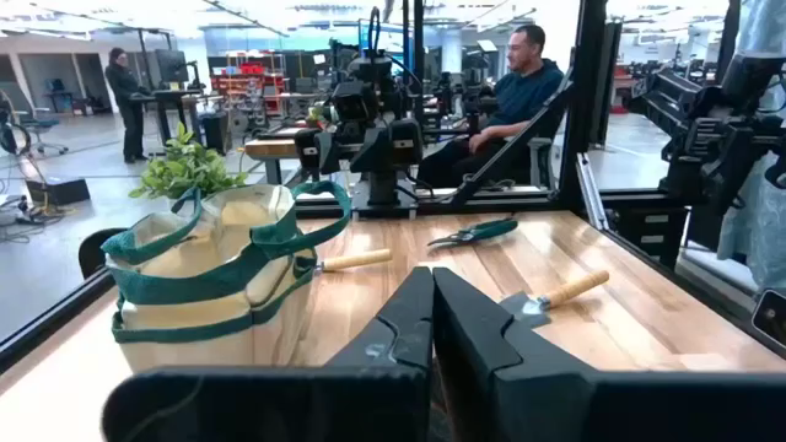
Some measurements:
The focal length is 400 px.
measured fingertip distance to the wooden-handled trowel at (528, 308): 0.402 m
